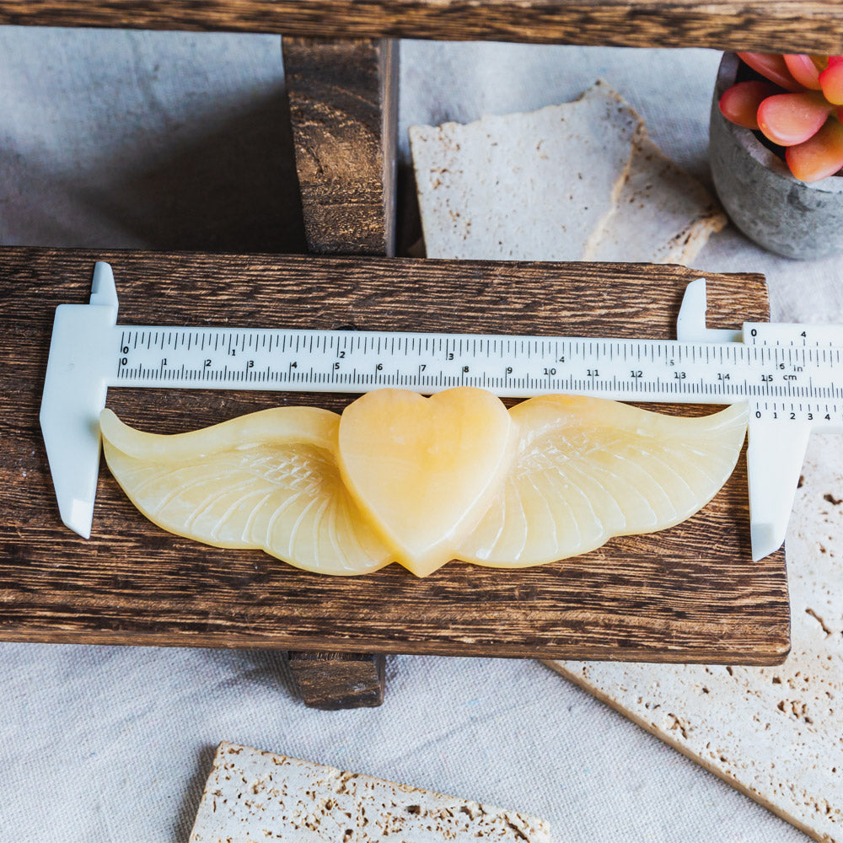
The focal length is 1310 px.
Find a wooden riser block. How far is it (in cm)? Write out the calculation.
Pixel: (345, 141)
Edge pixels: (336, 41), (353, 254)
Span in pixels = √((353 - 336)² + (254 - 41)²) = 214 px
Actual span ≈ 5.0 cm
Depth = focal length · actual span / span in pixels = 1310 · 5.0 / 214 = 30.6 cm
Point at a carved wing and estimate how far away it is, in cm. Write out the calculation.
Pixel: (249, 488)
Edge pixels: (103, 442), (391, 554)
Span in pixels = √((391 - 103)² + (554 - 442)²) = 309 px
Actual span ≈ 7.2 cm
Depth = focal length · actual span / span in pixels = 1310 · 7.2 / 309 = 30.5 cm
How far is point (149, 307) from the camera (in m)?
0.326
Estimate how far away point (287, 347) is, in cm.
31.9
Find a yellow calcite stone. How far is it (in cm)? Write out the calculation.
Pixel: (429, 478)
Edge pixels: (120, 483), (732, 468)
Span in pixels = √((732 - 120)² + (483 - 468)²) = 612 px
Actual span ≈ 14.2 cm
Depth = focal length · actual span / span in pixels = 1310 · 14.2 / 612 = 30.4 cm
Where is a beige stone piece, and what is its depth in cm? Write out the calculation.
Pixel: (524, 179)
Edge pixels: (421, 212), (636, 136)
Span in pixels = √((636 - 421)² + (212 - 136)²) = 228 px
Actual span ≈ 6.8 cm
Depth = focal length · actual span / span in pixels = 1310 · 6.8 / 228 = 39.1 cm
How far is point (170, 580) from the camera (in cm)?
30.5
